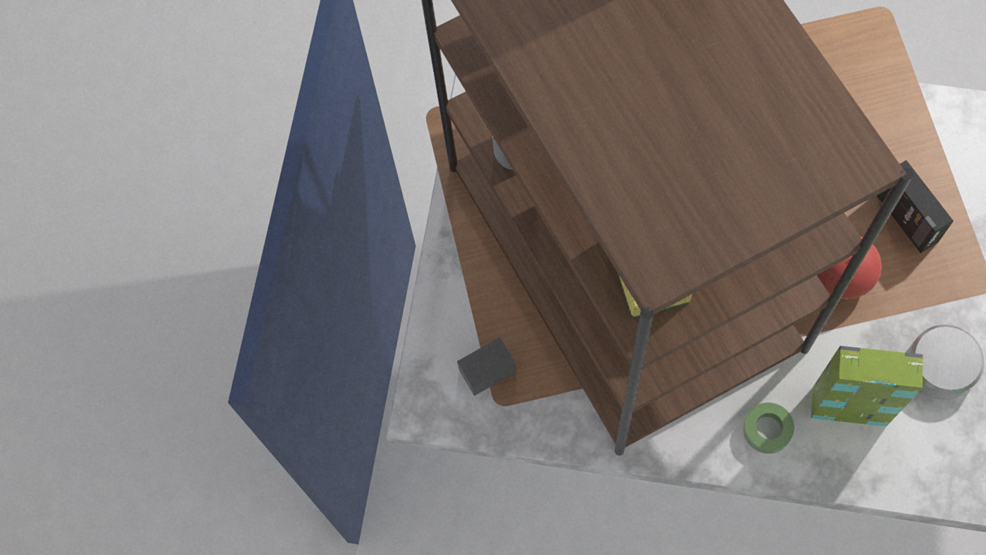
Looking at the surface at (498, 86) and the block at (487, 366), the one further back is the block at (487, 366).
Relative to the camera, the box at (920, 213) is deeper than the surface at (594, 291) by 1.0 ft.
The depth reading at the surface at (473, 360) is 5.5 ft.
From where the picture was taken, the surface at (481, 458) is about 8.5 ft away.
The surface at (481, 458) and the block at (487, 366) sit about 3.1 ft from each other.
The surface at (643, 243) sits 4.0 ft from the camera.
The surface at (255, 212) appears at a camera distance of 9.1 ft.
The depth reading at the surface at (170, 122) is 9.4 ft.
